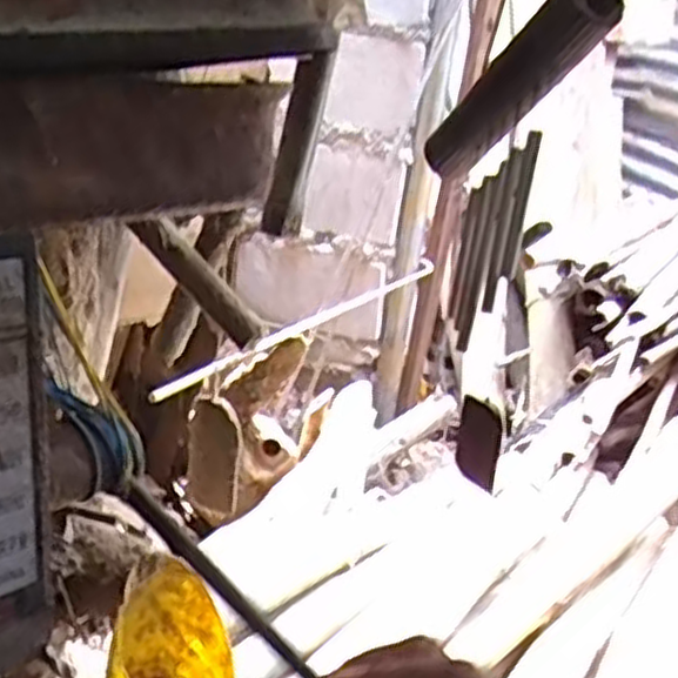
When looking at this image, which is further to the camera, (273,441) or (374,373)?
(374,373)

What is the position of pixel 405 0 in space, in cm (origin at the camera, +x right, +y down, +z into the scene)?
(13.9, -70.6, 192.3)

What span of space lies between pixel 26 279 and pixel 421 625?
4.434 ft

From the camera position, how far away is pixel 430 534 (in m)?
1.497

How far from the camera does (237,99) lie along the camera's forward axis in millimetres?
179

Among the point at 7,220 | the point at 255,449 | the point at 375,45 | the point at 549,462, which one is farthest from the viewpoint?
the point at 375,45

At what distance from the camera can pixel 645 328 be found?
2.022 metres

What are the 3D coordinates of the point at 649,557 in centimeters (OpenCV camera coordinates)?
(42.0, 29.6, 122.3)

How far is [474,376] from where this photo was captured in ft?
7.578

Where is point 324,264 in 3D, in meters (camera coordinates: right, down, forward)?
(-0.034, -0.173, 2.112)

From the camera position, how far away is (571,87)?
255.4 cm

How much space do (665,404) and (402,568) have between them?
2.664ft

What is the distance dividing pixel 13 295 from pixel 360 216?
1.854m

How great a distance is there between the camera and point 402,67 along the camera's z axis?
1.973 m

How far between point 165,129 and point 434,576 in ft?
4.566

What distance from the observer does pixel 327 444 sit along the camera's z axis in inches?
58.84

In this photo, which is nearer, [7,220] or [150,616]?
[7,220]

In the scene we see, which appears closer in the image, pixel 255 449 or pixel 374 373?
pixel 255 449

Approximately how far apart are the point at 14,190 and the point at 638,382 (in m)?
1.914

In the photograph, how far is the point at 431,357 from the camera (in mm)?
2249

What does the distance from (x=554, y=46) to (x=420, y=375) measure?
1741 mm

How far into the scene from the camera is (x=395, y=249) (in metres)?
2.062

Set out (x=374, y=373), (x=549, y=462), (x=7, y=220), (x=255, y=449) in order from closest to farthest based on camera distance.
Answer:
(x=7, y=220) < (x=255, y=449) < (x=549, y=462) < (x=374, y=373)
